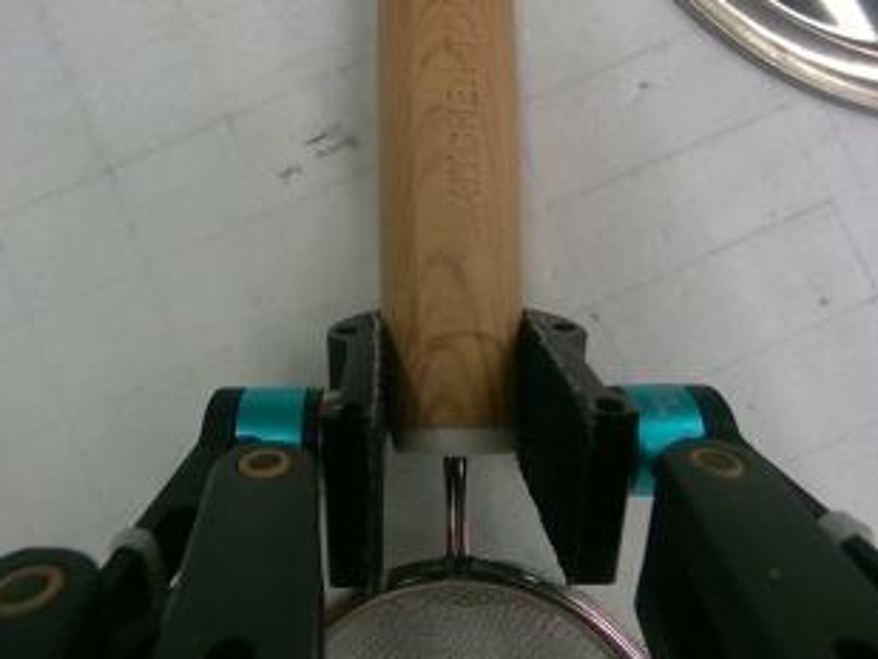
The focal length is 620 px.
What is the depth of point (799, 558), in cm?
5.1
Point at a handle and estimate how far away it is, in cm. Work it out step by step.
Position in the image: (447, 41)
Endpoints: (381, 228), (517, 225)
Size in pixels = √((517 - 381)² + (228 - 225)²) = 136 px
Real size ≈ 1.9 cm
Distance = focal length · real size / size in pixels = 620 · 1.9 / 136 = 8.7 cm
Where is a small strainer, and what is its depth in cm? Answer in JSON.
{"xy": [467, 617], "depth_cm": 9.2}
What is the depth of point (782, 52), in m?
0.11
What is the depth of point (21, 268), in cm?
11.3
